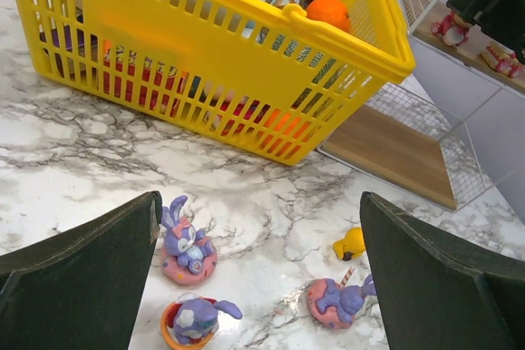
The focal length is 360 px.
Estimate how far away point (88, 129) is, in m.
0.448
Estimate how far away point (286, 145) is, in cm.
51.4
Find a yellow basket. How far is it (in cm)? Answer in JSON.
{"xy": [209, 53], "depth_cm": 39.7}
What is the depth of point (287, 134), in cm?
49.1
